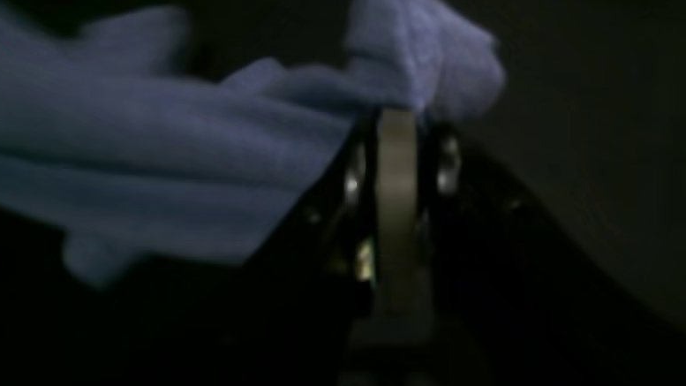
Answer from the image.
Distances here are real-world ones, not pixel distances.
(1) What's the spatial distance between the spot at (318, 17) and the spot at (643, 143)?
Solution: Roughly 295 mm.
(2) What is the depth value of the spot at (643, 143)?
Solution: I'd say 362 mm.
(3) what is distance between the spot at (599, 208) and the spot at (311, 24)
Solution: Close to 281 mm.
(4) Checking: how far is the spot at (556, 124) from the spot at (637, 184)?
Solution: About 78 mm.
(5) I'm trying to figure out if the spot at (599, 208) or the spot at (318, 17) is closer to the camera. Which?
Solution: The spot at (599, 208) is the nearer one.
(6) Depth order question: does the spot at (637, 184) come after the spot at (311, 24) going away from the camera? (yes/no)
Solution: No.
